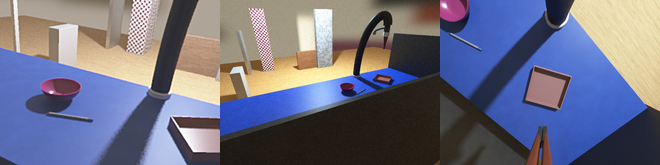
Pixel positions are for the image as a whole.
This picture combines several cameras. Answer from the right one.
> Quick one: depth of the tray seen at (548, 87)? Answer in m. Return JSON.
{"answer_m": 0.473}
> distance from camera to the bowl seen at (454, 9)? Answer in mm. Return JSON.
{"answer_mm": 403}
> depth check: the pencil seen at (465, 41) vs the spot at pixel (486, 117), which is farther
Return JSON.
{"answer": "spot at pixel (486, 117)"}
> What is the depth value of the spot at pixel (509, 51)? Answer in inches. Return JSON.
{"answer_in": 17.4}
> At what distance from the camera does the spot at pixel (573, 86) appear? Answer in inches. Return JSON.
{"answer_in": 18.7}
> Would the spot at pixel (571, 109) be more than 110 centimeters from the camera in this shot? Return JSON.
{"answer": false}
